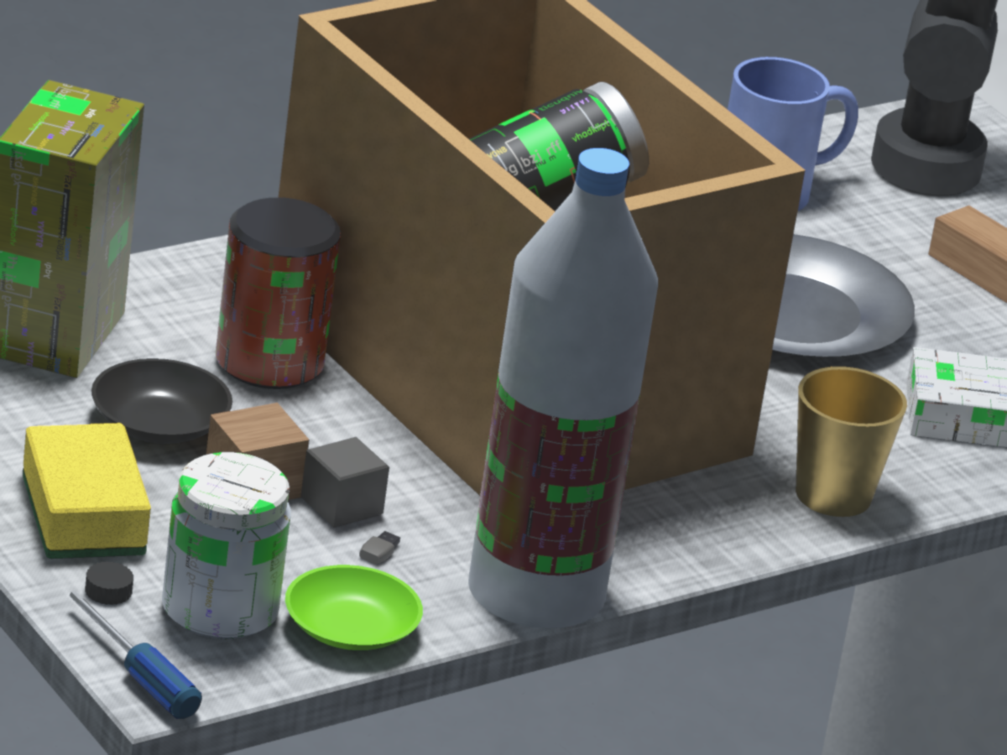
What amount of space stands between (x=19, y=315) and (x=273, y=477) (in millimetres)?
314

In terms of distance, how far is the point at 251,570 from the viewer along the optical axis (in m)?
2.734

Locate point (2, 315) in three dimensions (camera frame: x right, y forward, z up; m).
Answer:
(-0.332, 2.987, 0.041)

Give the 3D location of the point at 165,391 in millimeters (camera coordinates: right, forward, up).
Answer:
(-224, 2984, -9)

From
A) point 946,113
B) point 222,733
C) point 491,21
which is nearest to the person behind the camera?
point 222,733

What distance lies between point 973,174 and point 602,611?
666mm

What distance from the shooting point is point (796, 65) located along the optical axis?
3.313 metres

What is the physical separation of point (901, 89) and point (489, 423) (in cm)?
237.2

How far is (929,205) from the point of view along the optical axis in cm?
334.9

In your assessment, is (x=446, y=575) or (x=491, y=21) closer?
(x=446, y=575)

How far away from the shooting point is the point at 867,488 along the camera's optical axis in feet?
9.715

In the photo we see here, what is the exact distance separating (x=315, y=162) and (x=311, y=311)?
0.106m

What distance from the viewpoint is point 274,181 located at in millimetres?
4837

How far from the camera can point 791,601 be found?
2.926 metres

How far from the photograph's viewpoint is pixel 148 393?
298.2 centimetres

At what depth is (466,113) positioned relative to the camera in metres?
3.115

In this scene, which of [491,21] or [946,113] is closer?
[491,21]

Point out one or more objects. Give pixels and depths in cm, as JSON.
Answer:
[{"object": "block", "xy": [345, 481], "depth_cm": 286.6}, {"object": "screwdriver", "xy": [151, 669], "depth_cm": 269.3}]
